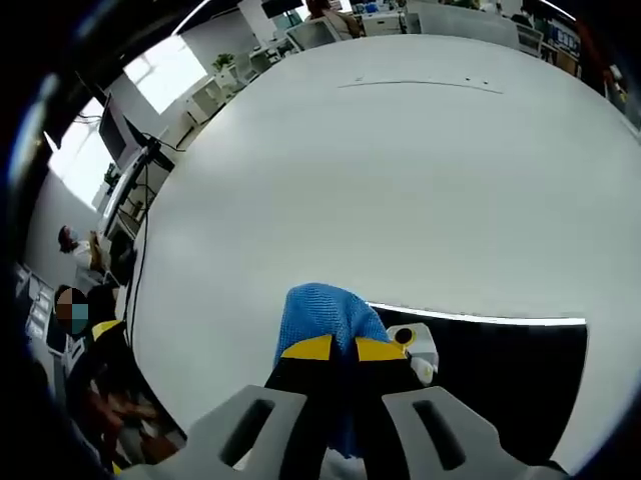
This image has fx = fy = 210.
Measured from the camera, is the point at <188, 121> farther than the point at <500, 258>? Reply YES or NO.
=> YES.
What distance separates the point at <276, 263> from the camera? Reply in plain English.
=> The camera sees the point at <276, 263> at a depth of 183 millimeters.
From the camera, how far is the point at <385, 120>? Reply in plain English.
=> The depth of the point at <385, 120> is 229 millimeters.
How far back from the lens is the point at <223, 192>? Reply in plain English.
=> The picture puts the point at <223, 192> at a depth of 265 millimeters.
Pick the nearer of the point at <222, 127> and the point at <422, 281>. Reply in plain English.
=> Of the point at <222, 127> and the point at <422, 281>, the one in front from the camera's view is the point at <422, 281>.
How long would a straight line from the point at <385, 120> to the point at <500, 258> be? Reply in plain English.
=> The point at <500, 258> lies at a distance from the point at <385, 120> of about 208 millimeters.
